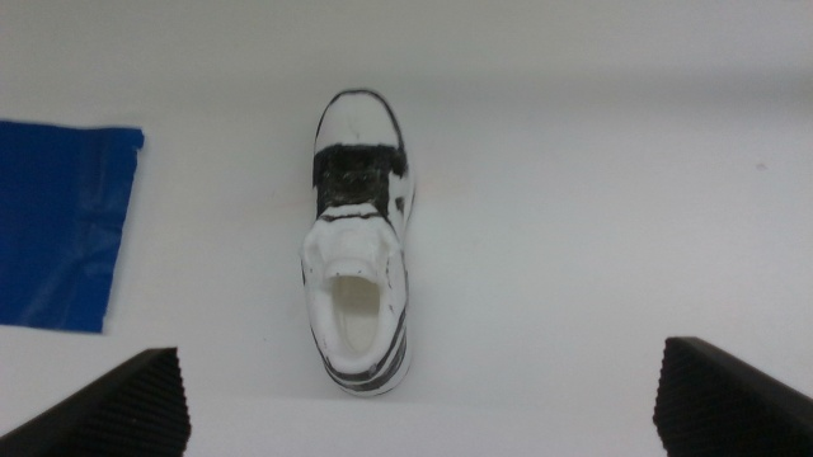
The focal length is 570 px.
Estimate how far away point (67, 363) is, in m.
0.328
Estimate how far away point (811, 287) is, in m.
0.306
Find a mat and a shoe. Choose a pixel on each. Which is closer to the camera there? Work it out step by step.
Mat: pixel (57, 222), depth: about 35.2 cm
Shoe: pixel (360, 241), depth: about 25.8 cm
Comparison: 25.8 < 35.2
Closer to the camera: shoe
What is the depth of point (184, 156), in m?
0.357
